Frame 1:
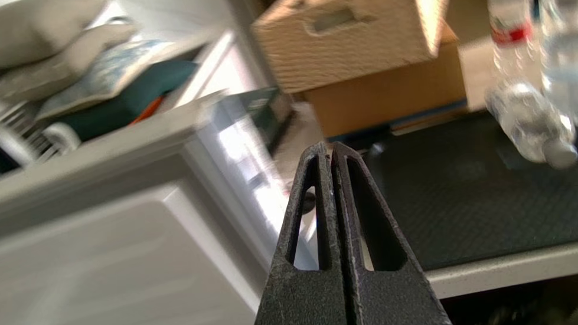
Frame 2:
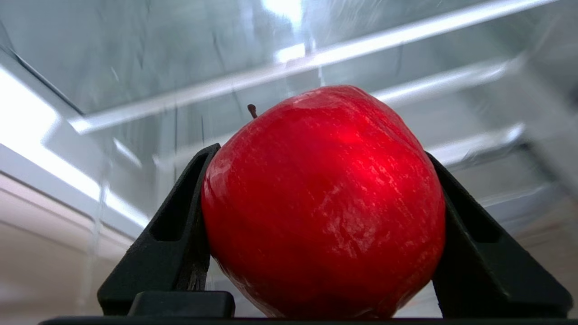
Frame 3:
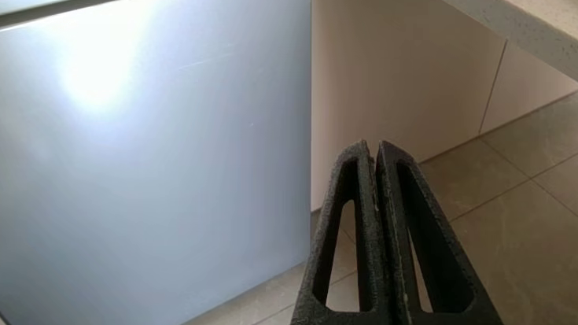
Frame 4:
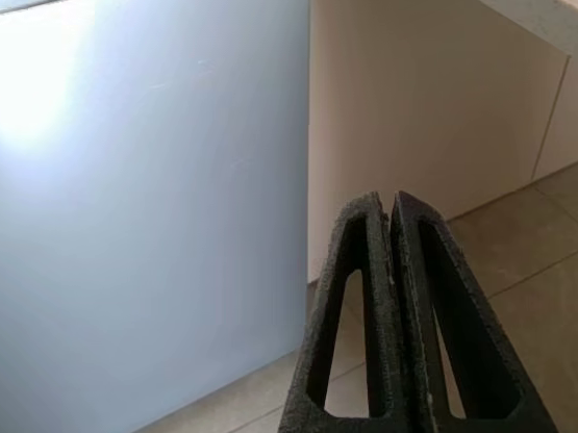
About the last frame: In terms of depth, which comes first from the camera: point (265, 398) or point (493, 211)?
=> point (265, 398)
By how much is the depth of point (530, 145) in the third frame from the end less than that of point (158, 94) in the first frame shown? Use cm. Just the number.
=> 102
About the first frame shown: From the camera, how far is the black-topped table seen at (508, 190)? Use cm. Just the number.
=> 52
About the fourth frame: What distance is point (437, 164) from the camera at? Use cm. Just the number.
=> 129
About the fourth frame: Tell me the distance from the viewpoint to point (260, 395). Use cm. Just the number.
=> 124
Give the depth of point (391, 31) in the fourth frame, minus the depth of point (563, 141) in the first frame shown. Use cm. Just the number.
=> 53
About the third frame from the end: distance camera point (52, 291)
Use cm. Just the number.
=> 53
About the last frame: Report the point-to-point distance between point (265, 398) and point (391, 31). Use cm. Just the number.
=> 68
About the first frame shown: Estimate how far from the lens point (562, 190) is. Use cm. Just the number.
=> 48
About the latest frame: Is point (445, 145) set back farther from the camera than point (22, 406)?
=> yes
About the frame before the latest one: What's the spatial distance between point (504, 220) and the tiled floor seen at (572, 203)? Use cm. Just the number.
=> 22
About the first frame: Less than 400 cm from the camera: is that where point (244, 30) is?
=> yes
